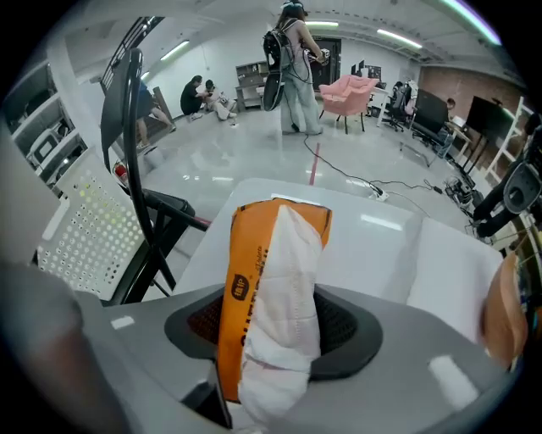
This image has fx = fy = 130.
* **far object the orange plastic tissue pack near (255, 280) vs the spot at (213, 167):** the spot at (213, 167)
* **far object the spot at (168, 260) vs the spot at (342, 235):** the spot at (168, 260)
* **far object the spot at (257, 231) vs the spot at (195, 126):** the spot at (195, 126)
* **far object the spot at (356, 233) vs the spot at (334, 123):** the spot at (334, 123)
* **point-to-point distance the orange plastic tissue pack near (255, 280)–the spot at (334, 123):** 254.4 centimetres
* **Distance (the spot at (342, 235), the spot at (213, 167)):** 131.6 centimetres
